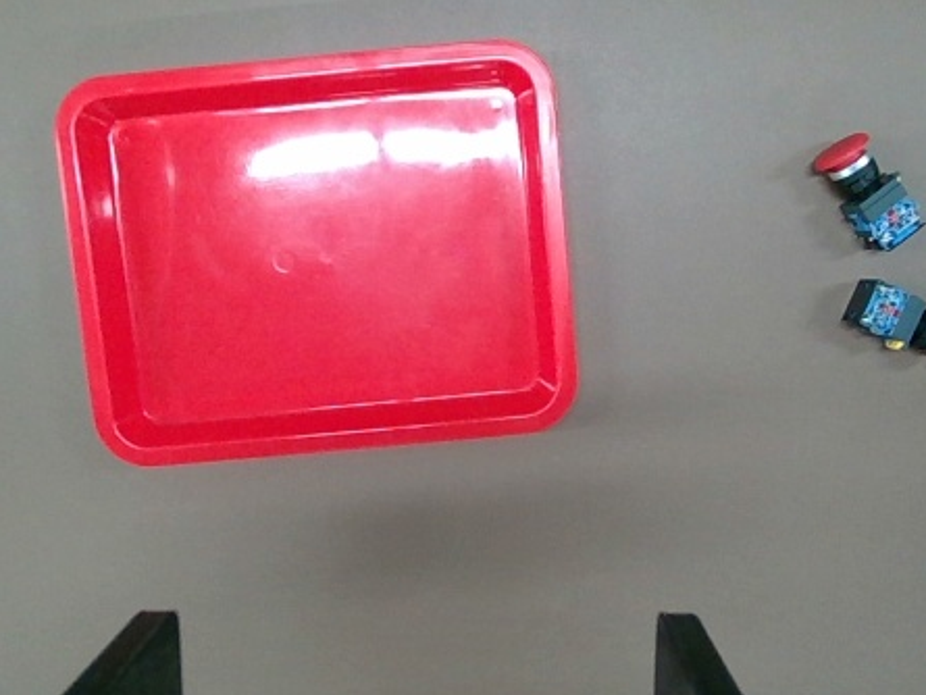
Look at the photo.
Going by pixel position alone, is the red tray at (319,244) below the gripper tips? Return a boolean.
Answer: false
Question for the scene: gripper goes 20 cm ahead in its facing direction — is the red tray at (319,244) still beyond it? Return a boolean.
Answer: true
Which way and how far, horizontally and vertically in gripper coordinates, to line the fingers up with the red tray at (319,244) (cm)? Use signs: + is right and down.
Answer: (-9.7, -8.3)
